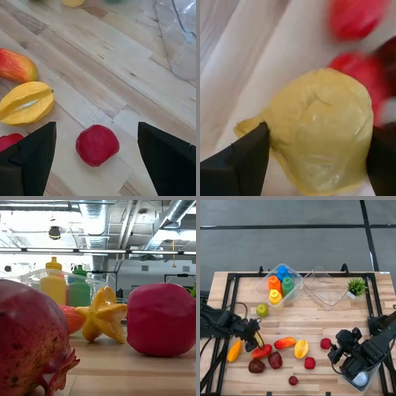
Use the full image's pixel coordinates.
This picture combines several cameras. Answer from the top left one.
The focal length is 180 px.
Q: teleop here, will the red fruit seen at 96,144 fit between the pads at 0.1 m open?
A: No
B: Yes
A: B: Yes
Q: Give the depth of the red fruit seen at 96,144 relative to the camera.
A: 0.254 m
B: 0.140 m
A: A: 0.254 m
